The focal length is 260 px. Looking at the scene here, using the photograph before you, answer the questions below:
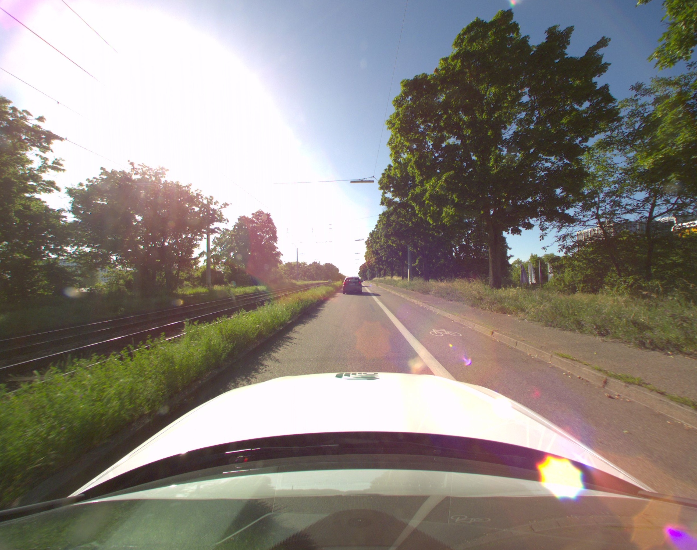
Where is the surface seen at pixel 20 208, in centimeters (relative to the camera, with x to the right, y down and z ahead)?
(-1588, -307, 1242)

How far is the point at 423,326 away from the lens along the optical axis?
7847mm

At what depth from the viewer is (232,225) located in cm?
4442

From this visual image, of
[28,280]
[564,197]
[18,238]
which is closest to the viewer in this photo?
[564,197]

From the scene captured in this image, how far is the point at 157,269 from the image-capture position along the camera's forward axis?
22171mm

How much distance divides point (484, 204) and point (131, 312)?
15.4 m

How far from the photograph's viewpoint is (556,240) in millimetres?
14442

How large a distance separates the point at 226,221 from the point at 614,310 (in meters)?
30.7

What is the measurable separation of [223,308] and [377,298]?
9.25 meters

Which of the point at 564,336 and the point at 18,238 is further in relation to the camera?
the point at 18,238

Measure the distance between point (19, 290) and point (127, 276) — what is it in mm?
11320

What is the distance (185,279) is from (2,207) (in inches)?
1178

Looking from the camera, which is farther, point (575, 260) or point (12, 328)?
point (575, 260)

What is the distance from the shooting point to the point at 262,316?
6568 millimetres

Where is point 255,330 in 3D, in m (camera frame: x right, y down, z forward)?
(-2.20, 1.26, 5.87)

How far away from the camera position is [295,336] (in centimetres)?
658

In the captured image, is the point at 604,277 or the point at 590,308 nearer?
the point at 590,308

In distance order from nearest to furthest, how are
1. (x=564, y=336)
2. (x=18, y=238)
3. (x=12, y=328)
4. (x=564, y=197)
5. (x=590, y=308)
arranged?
1. (x=564, y=336)
2. (x=590, y=308)
3. (x=12, y=328)
4. (x=564, y=197)
5. (x=18, y=238)

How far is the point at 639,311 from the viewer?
555cm

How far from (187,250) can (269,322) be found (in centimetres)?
2464

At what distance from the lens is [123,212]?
22.0 m

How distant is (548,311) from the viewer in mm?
7338

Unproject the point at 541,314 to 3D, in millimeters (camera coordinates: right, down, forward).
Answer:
(5193, 1122, 7187)
